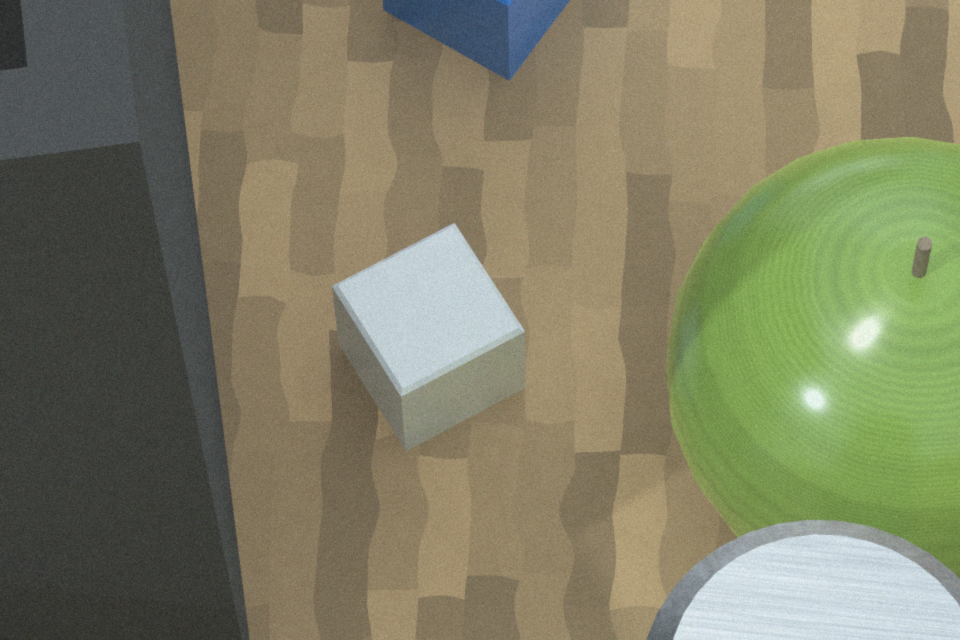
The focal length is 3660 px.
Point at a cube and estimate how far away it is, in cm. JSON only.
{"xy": [430, 336], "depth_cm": 66.3}
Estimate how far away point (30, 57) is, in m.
0.47
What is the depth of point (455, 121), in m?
0.71
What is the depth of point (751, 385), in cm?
61.6
